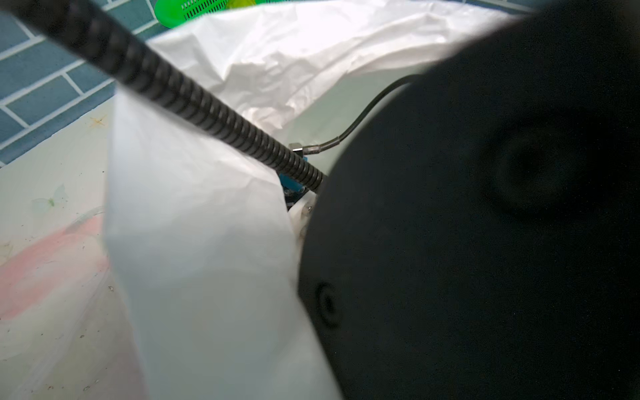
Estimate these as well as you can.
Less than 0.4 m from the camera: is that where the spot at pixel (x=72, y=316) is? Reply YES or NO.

YES

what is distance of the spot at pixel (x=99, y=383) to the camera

0.214 m

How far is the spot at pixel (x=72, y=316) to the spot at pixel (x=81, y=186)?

0.167 m

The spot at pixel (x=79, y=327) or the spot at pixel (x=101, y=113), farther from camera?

The spot at pixel (x=101, y=113)

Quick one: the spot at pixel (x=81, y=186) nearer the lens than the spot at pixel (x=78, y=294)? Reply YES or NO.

NO

